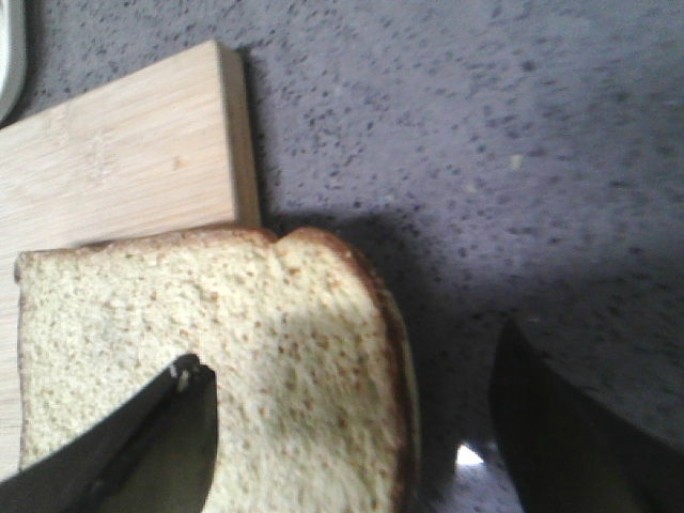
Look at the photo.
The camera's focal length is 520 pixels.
What side-to-side motion aligns the claw with the wooden cutting board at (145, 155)? (Unit: centimeters) A rough figure will do.
Answer: 8 centimetres to the left, roughly.
Does the bread sit on the left-hand side of the gripper in this picture? Return a boolean.
Answer: true
In the direction the gripper is pointing, how far off is the bread? (Unit: centimeters) A rough figure will do.
Answer: I'd say 3 centimetres.
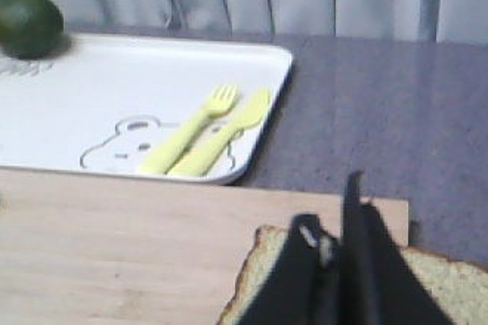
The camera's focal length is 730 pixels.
What side-to-side motion aligns the claw with the bread at (468, 291)? (Unit: centimeters) A rough figure will do.
Answer: 7 centimetres to the right, roughly.
Does the wooden cutting board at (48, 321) sit on the left-hand side of the gripper in this picture? Return a boolean.
Answer: true
In the direction the gripper is pointing, how far off is the wooden cutting board? (Unit: centimeters) A rough figure will do.
Answer: I'd say 21 centimetres.
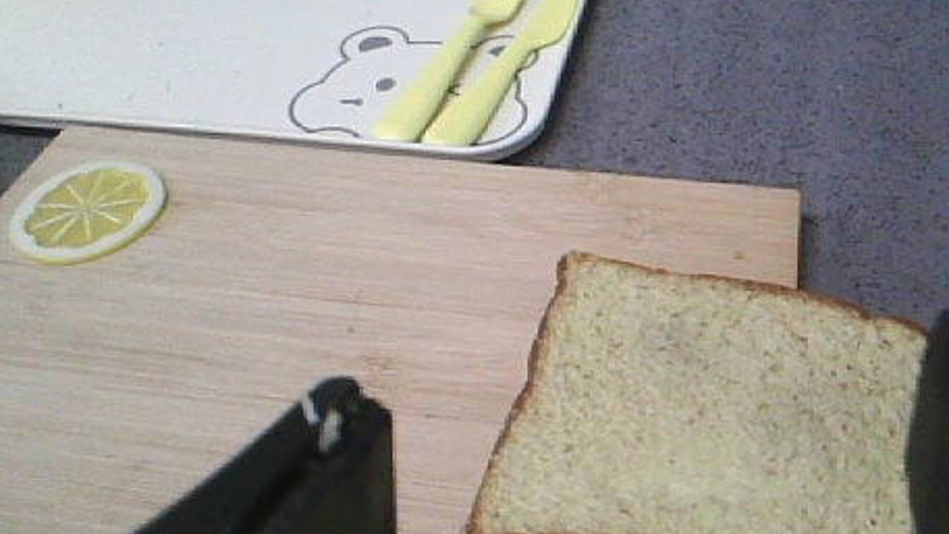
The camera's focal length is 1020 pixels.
What side-to-side motion aligns the claw with the bread? (Unit: centimeters) A rough figure will do.
Answer: 2 centimetres to the right, roughly.
Does the wooden cutting board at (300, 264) sit on the left-hand side of the gripper in this picture? Return a boolean.
Answer: true
In the direction the gripper is pointing, how far off is the wooden cutting board? (Unit: centimeters) A rough figure will do.
Answer: I'd say 26 centimetres.
